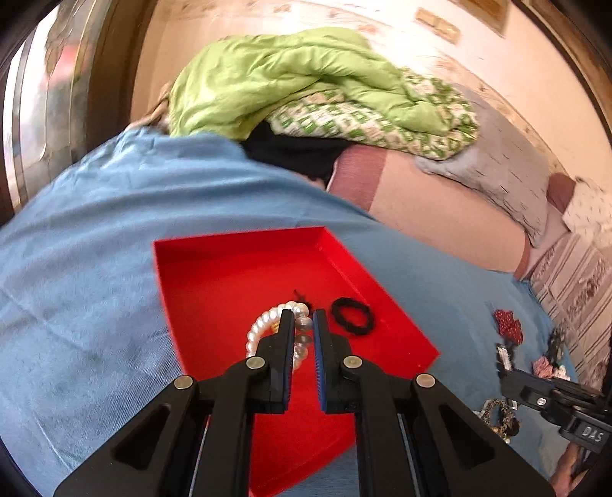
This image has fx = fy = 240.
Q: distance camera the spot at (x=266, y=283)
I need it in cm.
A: about 26.1 centimeters
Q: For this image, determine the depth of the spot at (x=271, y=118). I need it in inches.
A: about 19.7 inches
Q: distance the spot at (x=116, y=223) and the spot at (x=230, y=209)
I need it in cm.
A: about 17.6 centimeters
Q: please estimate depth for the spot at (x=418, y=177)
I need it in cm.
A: about 51.8 centimeters
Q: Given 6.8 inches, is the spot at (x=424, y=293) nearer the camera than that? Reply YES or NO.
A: NO
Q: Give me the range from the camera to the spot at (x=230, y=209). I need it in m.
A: about 0.347 meters
